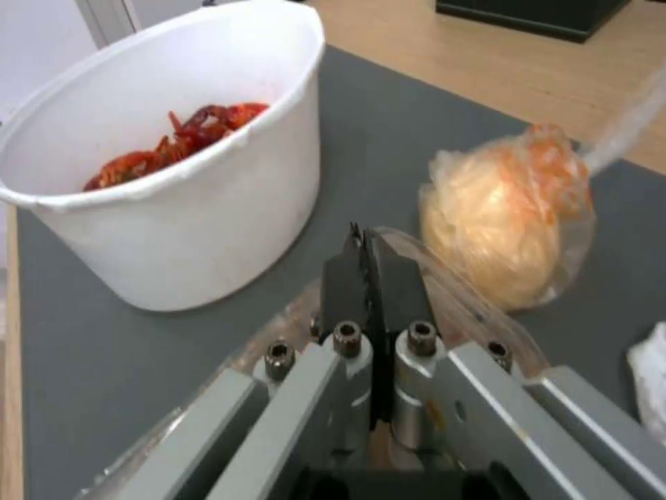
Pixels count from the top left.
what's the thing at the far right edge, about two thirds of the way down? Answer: It's a crumpled white thing that looks like a tissue, partly cut off by the frame.
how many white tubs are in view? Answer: There is one white tub.
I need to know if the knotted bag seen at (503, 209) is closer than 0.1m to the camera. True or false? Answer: False
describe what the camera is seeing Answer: A gripper is over a dark grey mat on a table, with a white tub holding some red crayfish-like food, a tied clear plastic bag and some clear plastic around it.
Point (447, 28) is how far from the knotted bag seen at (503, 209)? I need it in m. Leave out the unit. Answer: 0.367
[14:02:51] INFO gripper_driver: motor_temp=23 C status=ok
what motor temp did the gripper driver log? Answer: It logged a motor temp of 23 C.
